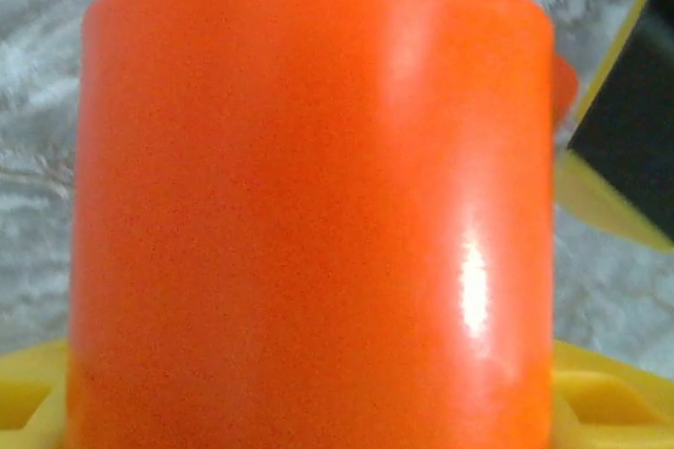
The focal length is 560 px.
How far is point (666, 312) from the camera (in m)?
0.233
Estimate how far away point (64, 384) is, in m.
0.068
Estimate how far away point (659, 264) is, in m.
0.246
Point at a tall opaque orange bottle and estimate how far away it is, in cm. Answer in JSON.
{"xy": [312, 291], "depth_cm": 4.9}
